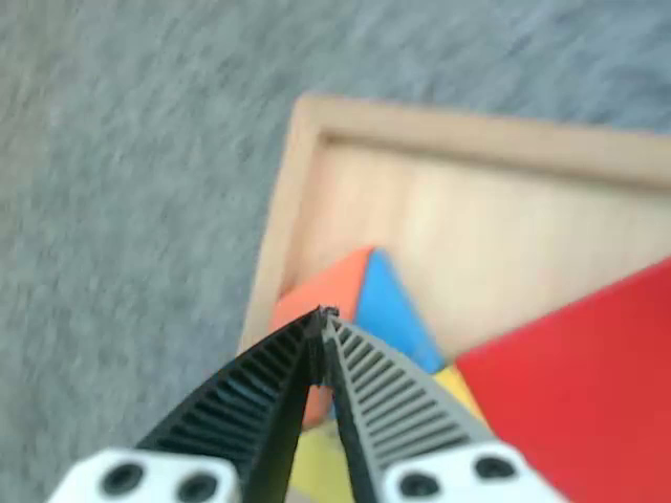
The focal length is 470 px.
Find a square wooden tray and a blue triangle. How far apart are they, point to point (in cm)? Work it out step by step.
Square wooden tray: at (504, 219), depth ≈ 11.6 cm
Blue triangle: at (385, 313), depth ≈ 12.1 cm
Gap in the image plane ≈ 3.7 cm
Depth gap = 12.1 - 11.6 = 0.5 cm
Straight-line distance = sqrt(gap in the image plane^2 + depth gap^2) = sqrt(3.7^2 + 0.5^2) = 3.7 cm
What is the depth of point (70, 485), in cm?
6.8
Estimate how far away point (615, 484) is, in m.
0.096
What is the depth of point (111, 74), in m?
0.196
